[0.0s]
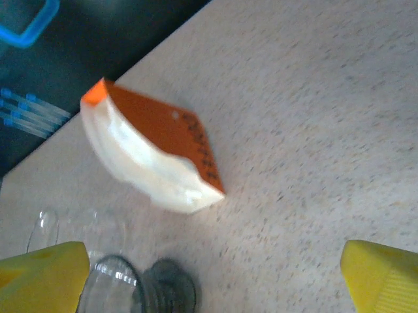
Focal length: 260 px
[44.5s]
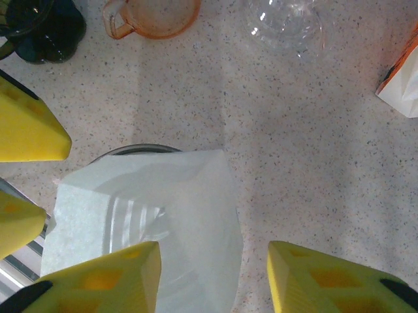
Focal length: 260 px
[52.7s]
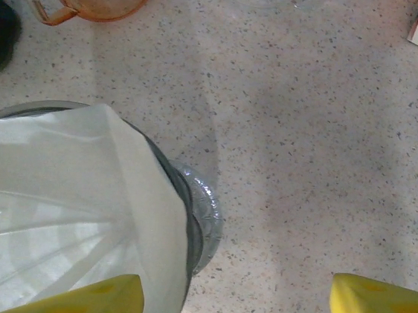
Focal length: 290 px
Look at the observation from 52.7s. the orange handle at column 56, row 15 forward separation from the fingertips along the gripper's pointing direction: 21.7 centimeters
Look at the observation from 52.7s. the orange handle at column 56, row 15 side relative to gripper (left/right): Left
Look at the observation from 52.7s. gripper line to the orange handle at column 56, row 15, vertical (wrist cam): Up: 9.1 centimeters
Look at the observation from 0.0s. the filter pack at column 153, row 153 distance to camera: 23.7 centimeters
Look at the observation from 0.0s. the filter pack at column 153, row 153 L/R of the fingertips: Left
